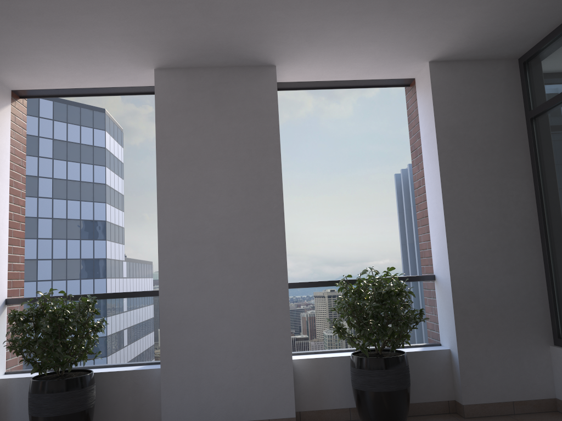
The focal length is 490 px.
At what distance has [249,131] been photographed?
3.96m

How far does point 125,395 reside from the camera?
3771 mm

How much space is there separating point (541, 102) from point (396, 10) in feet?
5.05

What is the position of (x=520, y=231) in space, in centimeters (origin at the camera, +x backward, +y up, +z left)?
(-398, -17, -195)

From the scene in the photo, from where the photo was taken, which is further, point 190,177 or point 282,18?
point 190,177

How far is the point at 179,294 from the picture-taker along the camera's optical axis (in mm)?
3754

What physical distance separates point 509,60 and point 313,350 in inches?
118

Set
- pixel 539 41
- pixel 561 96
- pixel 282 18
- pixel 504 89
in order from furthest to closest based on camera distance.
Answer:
1. pixel 504 89
2. pixel 539 41
3. pixel 561 96
4. pixel 282 18

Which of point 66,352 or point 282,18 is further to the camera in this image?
point 66,352

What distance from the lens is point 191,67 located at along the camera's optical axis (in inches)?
157

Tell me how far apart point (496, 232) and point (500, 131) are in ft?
2.81

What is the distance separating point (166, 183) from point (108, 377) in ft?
5.18

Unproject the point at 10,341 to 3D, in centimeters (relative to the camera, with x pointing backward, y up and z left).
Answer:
(-337, -91, 187)

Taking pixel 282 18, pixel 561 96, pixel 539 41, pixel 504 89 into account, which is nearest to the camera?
pixel 282 18

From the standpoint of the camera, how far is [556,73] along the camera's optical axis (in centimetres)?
372

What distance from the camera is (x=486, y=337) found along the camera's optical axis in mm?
3844

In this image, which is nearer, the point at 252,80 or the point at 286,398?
the point at 286,398

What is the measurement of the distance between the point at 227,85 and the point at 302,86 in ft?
2.75

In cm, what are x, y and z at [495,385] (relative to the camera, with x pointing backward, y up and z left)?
(-380, -136, -167)

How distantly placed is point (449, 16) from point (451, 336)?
7.98 ft

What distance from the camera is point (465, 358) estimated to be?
12.5 feet

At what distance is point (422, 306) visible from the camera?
419 cm

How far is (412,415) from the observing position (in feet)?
12.7
